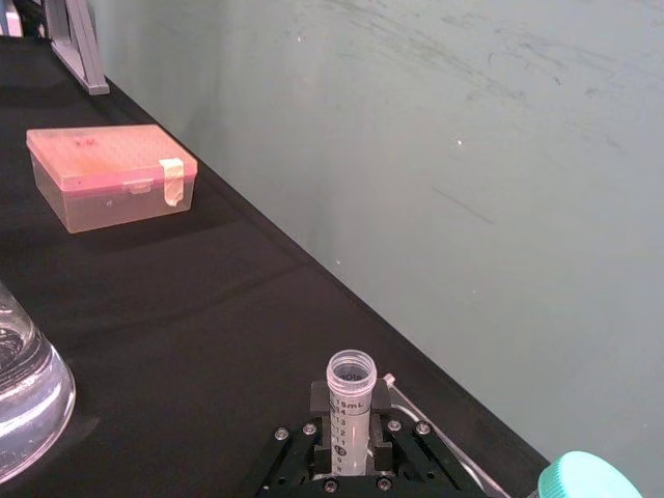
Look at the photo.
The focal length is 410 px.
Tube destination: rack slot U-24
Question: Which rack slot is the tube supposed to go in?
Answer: Slot U-24

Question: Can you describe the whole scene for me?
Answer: A black gripper holds a clear, open tube with printed markings over a black surface that runs along a scuffed grey wall. A translucent box with a pinkish-orange lid and a piece of tape sits further back. Part of a clear rounded container shows at the left edge, and a teal cap is at the bottom right.

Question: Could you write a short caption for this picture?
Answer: A black gripper holds an open plastic tube above a dark work surface beside a grey wall.

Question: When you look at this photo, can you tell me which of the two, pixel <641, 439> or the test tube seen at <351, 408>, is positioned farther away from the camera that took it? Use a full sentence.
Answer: Of pixel <641, 439> and the test tube seen at <351, 408>, the one sitting further away is pixel <641, 439>.

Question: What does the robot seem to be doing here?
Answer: It seems to be handling an open plastic tube, perhaps as part of a lab task.

